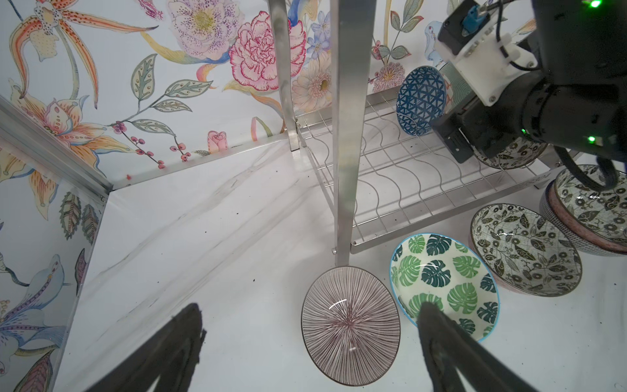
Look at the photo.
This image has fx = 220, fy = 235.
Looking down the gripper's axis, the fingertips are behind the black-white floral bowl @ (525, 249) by 0.18 m.
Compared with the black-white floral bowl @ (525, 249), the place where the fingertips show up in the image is lower.
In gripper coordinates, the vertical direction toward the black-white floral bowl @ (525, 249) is down.
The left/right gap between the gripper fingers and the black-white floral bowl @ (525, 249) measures 0.31 m right.
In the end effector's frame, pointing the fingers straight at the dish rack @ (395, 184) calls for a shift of 0.17 m right and 0.09 m down.
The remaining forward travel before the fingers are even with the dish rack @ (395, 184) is 0.32 m.
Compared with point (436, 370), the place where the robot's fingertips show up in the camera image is higher.
